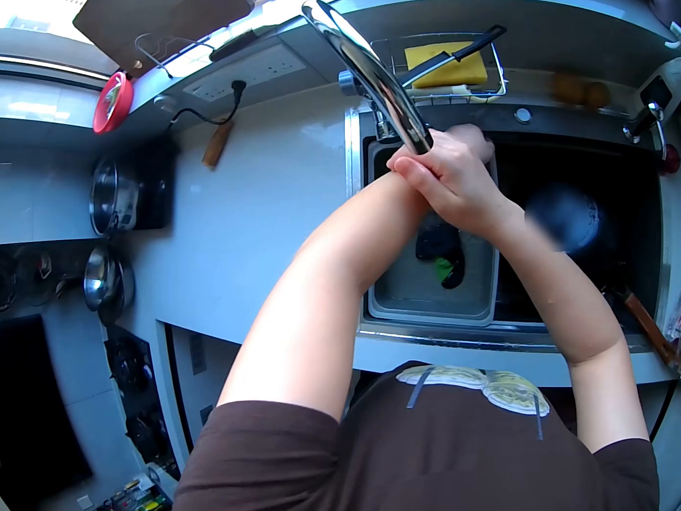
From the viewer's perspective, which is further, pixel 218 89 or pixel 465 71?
pixel 218 89

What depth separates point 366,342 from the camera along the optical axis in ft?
1.736

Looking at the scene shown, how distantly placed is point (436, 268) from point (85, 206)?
1.085 metres

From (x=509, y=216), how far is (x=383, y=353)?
0.323 m

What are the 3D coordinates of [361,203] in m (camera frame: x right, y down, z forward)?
(0.019, -0.046, 0.266)

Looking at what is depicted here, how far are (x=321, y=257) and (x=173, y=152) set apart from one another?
0.766 m

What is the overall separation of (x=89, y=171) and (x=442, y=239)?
1096mm

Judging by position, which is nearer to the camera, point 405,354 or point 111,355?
point 405,354

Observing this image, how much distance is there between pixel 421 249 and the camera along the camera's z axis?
62.0cm

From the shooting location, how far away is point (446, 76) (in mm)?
338

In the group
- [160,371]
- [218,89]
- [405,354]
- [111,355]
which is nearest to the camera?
[405,354]

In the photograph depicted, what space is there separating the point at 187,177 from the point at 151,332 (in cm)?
56.4

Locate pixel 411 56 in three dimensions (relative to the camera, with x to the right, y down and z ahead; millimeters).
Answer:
(105, -284, 350)

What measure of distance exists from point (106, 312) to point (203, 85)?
894 millimetres

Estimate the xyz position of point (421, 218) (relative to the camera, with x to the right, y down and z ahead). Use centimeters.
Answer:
(8.3, -3.8, 29.6)

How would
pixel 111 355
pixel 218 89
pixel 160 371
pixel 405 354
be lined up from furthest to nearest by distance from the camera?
pixel 111 355 > pixel 160 371 > pixel 218 89 > pixel 405 354

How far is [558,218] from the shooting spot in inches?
22.35

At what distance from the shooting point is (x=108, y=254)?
80.2 cm

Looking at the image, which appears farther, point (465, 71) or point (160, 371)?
point (160, 371)

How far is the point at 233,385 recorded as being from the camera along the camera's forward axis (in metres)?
0.180

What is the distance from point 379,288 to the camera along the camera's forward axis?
0.650 metres

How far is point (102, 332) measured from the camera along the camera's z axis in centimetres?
109.0

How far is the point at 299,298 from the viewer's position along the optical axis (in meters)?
0.212
